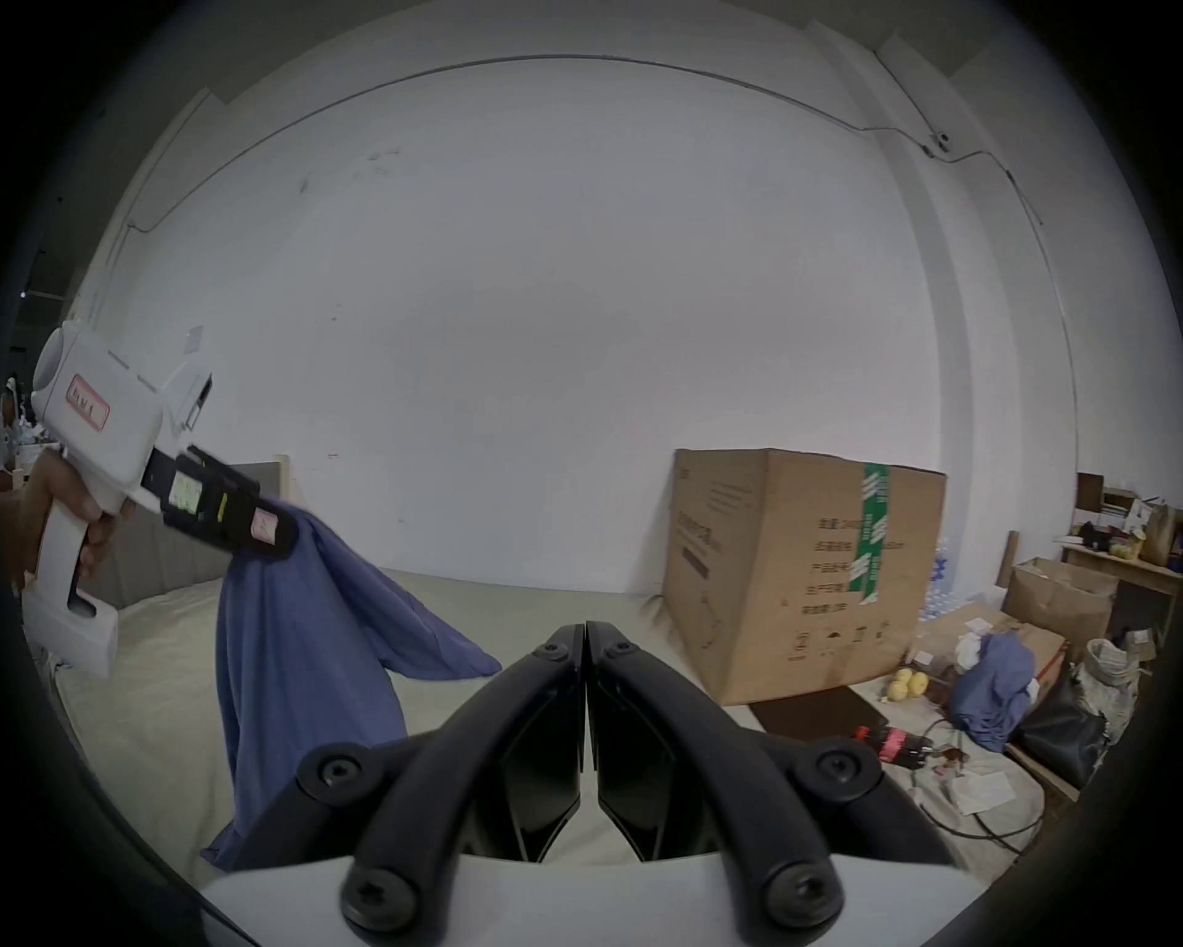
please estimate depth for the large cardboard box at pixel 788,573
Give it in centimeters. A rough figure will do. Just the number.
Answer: 54
